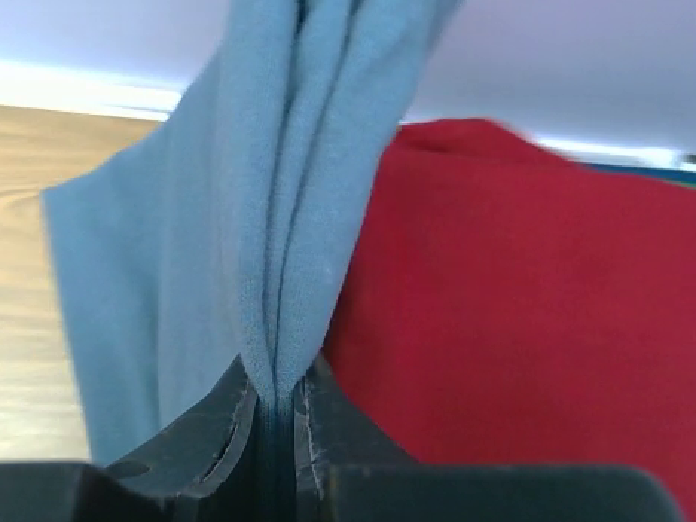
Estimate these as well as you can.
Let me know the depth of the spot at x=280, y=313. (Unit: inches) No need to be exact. 4 in
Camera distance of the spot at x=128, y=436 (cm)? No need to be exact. 28 cm
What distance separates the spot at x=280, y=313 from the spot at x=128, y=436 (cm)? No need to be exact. 21 cm
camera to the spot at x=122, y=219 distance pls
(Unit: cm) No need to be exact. 31 cm
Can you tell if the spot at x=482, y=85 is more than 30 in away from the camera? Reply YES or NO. NO
